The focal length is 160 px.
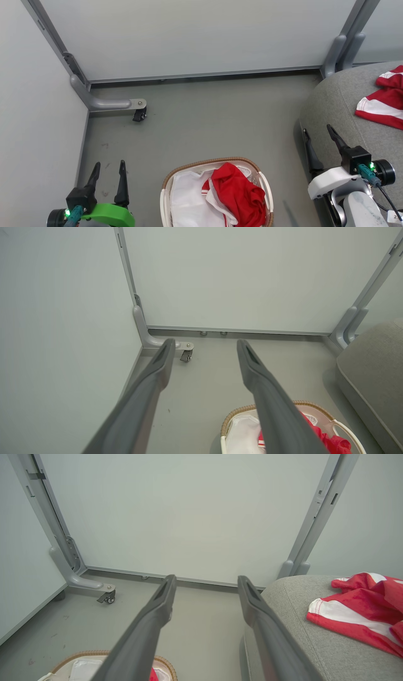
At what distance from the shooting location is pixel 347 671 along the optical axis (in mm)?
191

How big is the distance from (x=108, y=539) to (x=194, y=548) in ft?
1.22

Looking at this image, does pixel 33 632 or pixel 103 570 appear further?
pixel 103 570

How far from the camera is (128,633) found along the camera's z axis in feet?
0.22

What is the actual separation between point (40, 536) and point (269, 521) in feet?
2.66

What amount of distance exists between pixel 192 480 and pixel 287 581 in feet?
1.36

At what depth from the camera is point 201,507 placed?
0.54 m

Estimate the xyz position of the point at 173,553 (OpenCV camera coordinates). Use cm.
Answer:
(-11.8, -5.7, 66.3)

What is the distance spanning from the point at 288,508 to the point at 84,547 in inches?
33.74

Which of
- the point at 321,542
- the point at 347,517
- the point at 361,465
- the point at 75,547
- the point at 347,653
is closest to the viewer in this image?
the point at 347,653

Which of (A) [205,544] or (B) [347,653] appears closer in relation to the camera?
(B) [347,653]

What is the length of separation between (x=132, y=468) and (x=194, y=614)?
584 mm

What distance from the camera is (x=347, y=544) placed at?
54.9cm

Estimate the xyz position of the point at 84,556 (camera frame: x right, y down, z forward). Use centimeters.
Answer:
(-55.6, -5.2, 72.7)

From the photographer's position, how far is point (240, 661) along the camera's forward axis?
1.684 feet

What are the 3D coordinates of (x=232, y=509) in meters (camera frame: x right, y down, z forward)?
(0.107, -0.200, 0.536)

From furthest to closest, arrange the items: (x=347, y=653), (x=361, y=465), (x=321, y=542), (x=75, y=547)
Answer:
(x=75, y=547), (x=321, y=542), (x=361, y=465), (x=347, y=653)

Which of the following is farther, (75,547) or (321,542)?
(75,547)

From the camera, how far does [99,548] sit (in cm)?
69.2

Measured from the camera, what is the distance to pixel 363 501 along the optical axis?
0.47m

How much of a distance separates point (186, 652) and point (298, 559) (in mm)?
549

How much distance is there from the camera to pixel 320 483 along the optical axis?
1.511 ft

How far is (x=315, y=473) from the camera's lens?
0.45 metres
